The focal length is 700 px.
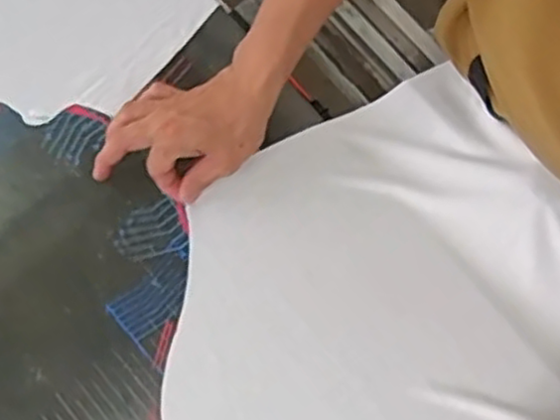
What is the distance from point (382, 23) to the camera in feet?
2.297

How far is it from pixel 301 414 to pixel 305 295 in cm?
10.6

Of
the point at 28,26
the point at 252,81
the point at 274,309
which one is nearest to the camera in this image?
the point at 252,81

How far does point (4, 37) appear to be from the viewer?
0.707m

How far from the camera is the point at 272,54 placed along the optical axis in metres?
0.556

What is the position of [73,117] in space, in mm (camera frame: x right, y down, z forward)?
(-195, -87, 683)

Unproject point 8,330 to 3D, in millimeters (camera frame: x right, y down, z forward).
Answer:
(-239, 107, 628)

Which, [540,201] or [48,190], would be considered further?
[48,190]

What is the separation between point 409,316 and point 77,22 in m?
0.430

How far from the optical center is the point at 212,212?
25.28 inches

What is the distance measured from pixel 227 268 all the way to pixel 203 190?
74 millimetres

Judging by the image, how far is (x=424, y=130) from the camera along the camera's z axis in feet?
2.092

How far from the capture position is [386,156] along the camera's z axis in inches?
25.42

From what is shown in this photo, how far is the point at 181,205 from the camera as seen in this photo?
2.123 ft

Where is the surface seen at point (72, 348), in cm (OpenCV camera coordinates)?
(-18.2, 12.2, 62.3)

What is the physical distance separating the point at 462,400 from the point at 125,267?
0.323 metres

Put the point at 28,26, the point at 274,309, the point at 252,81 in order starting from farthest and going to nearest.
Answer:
the point at 28,26, the point at 274,309, the point at 252,81

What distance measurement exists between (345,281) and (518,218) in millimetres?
163

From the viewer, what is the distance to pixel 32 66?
695mm

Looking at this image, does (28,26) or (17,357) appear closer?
(17,357)

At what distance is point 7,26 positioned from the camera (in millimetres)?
713

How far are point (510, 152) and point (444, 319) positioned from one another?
158mm

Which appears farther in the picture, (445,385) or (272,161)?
(272,161)
